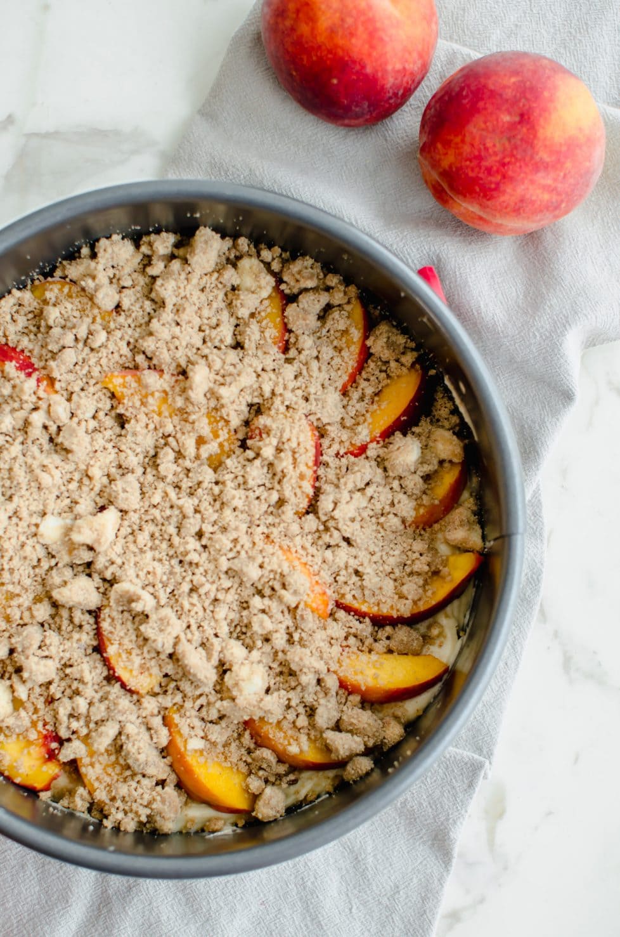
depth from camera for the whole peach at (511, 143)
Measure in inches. Around 17.2 inches.
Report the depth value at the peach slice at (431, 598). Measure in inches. Around 17.3 inches.
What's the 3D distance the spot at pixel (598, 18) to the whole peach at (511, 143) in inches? Around 3.2 inches.
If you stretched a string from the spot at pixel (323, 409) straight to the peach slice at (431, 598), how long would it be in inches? Around 3.1 inches.
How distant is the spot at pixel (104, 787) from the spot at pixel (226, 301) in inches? Around 7.2 inches.
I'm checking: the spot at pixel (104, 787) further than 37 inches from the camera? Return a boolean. False
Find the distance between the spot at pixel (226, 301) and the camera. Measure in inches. Around 17.6 inches.
